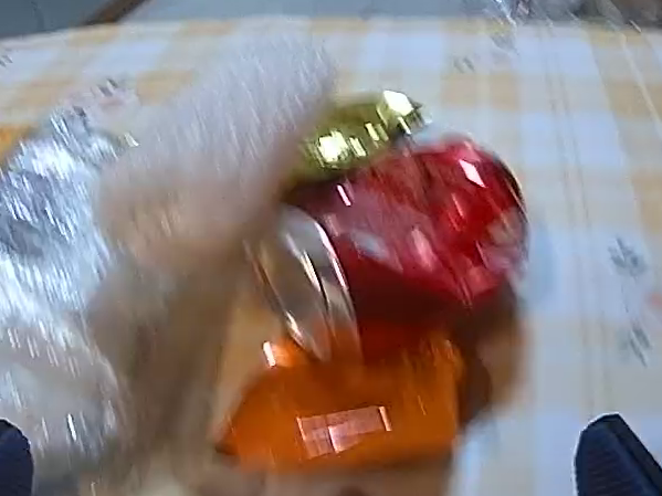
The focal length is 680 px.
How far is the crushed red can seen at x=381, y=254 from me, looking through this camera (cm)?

About 22.0 centimetres from the camera.

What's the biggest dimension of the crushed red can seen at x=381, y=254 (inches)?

I'd guess 4.0 inches.

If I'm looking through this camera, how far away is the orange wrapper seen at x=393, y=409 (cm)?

That's 20.6 centimetres.

